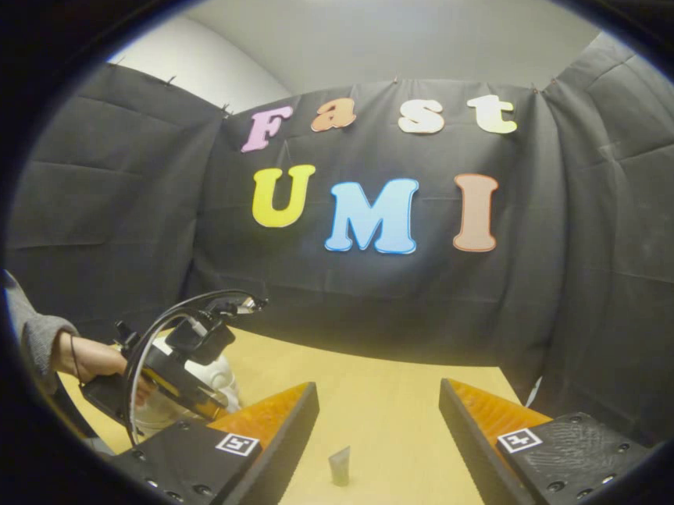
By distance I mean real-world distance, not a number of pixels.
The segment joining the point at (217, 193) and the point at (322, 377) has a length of 1057 mm.
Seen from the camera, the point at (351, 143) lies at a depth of 965 mm.
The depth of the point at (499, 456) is 46 mm.
